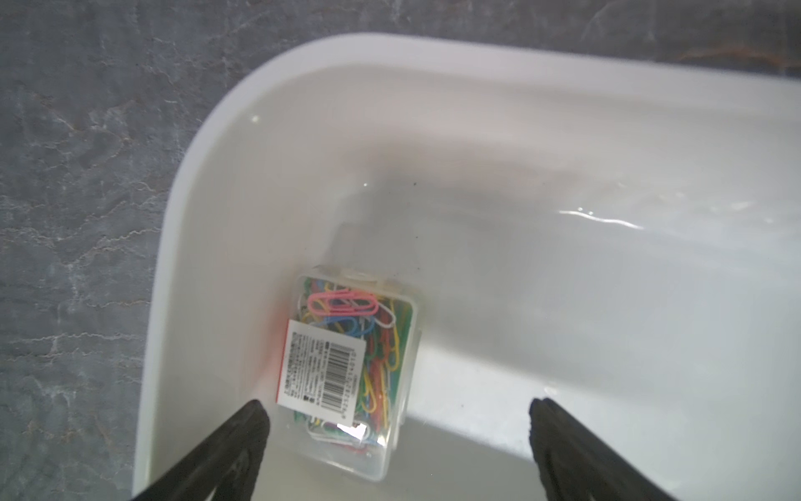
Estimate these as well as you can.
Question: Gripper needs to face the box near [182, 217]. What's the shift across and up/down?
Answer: 0.05m to the left / 0.06m up

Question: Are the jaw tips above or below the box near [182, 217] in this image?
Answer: below

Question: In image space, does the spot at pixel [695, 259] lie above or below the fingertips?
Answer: above

